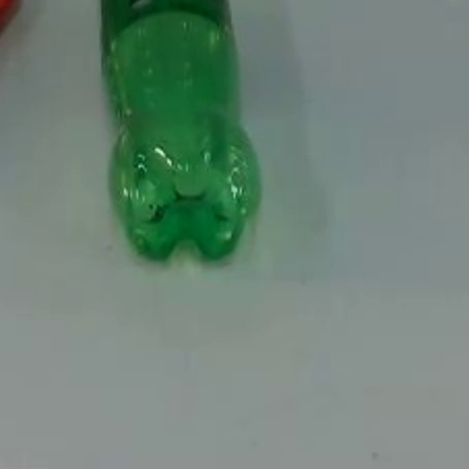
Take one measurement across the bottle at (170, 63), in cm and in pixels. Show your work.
Actual span ≈ 5.7 cm
Opposite edges: (103, 68), (237, 59)
Span in pixels = √((237 - 103)² + (68 - 59)²) = 134 px
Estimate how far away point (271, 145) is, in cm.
55.7
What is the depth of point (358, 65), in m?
0.590
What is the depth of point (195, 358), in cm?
48.0
